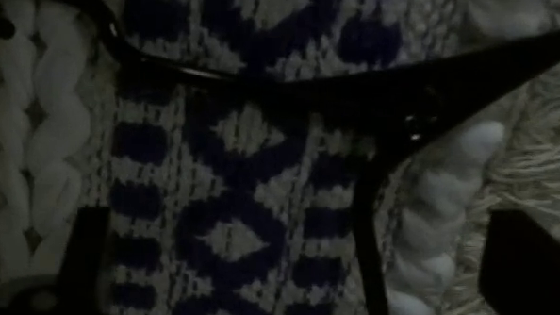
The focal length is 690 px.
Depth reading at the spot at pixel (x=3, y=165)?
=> ~23cm
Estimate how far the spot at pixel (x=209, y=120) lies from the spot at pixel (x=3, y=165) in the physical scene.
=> ~8cm
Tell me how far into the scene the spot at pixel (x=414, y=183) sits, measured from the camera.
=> ~24cm
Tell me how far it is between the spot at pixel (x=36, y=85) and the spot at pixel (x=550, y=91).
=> ~16cm
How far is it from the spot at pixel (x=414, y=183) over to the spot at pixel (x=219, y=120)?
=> ~7cm
